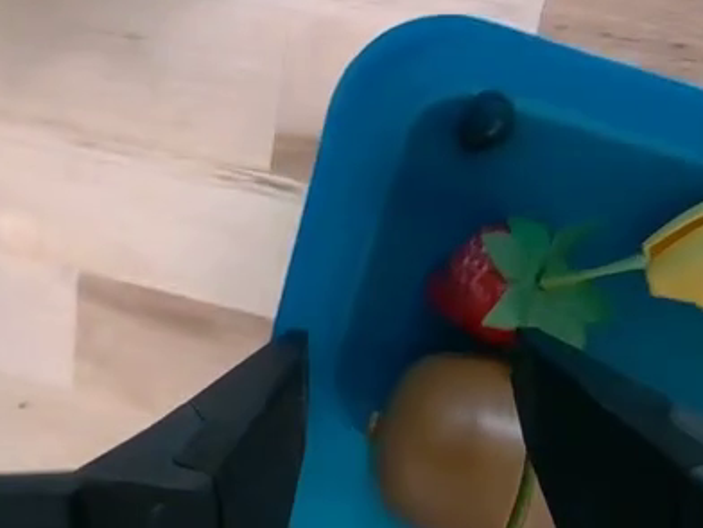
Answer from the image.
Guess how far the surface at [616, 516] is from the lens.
It's roughly 7.1 centimetres from the lens.

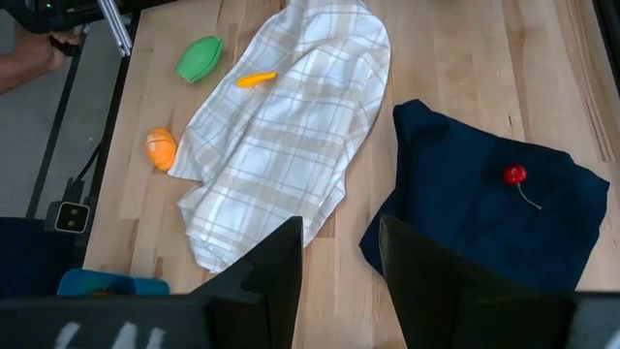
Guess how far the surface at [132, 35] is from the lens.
It's roughly 61.4 centimetres from the lens.

